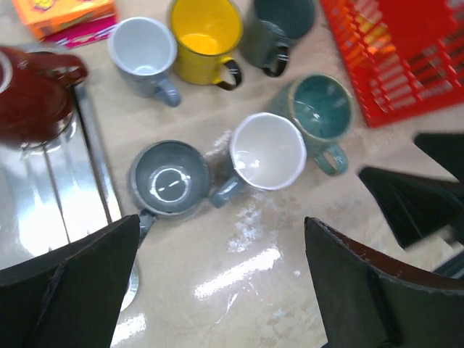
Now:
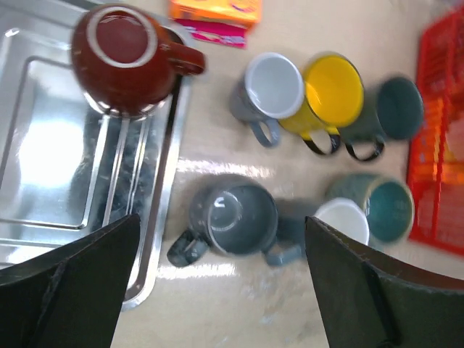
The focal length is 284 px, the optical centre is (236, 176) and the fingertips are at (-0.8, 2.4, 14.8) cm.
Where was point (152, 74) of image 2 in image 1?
[35, 95]
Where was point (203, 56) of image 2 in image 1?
[77, 56]
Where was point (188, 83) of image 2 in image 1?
[82, 89]
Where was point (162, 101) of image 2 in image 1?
[69, 116]
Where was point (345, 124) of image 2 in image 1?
[233, 46]
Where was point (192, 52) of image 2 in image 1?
[59, 58]
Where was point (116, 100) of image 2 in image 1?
[23, 132]
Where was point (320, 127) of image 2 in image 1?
[217, 64]
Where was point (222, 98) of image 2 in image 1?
[123, 87]
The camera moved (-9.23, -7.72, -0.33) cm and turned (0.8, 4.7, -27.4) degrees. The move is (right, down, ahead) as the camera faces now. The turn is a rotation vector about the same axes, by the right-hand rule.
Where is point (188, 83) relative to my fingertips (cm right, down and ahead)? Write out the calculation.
Match in image 1: (82, 89)
Lens distortion: small
Without the rotation = (82, 89) rotated by (-0.8, -4.7, 27.4) degrees = (112, 21)
Parallax in x = 112 - 188 = -76 px
Pixels from centre = 112 - 236 = -124 px
Depth = (focal length × move right - pixels from centre × move ahead) / parallax = (284 × (-9.23) - (-124) × (-0.33)) / (-76) = (-2621.32 - 40.92) / (-76) = -2662.24 / (-76) = 35.0 cm
Right of the camera = (x - centre x) × depth / focal length = (188 - 236) × 35.0 / 284 = -5.9 cm
Down from the camera = (y - centre y) × depth / focal length = (83 - 176) × 35.0 / 284 = -11.5 cm
From the fingertips = (right, down, depth) - fingertips = (-5.9, -11.5, 35.0) - (-0.8, 2.4, 14.8) = (-5.1, -13.9, 20.2) cm
If I closed now, would that point be between the fingertips? no
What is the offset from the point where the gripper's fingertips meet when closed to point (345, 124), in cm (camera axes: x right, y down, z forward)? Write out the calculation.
Match in image 1: (233, 46)
Lens distortion: small
Without the rotation = (233, 46) rotated by (-0.8, -4.7, 27.4) degrees = (269, 59)
Parallax in x = 269 - 345 = -76 px
Pixels from centre = 269 - 236 = 33 px
Depth = (focal length × move right - pixels from centre × move ahead) / parallax = (284 × (-9.23) - 33 × (-0.33)) / (-76) = (-2621.32 - (-10.89)) / (-76) = -2610.43 / (-76) = 34.3 cm
Right of the camera = (x - centre x) × depth / focal length = (345 - 236) × 34.3 / 284 = 13.2 cm
Down from the camera = (y - centre y) × depth / focal length = (124 - 176) × 34.3 / 284 = -6.3 cm
From the fingertips = (right, down, depth) - fingertips = (13.2, -6.3, 34.3) - (-0.8, 2.4, 14.8) = (14.0, -8.7, 19.5) cm
If I closed now, would that point be between the fingertips? no
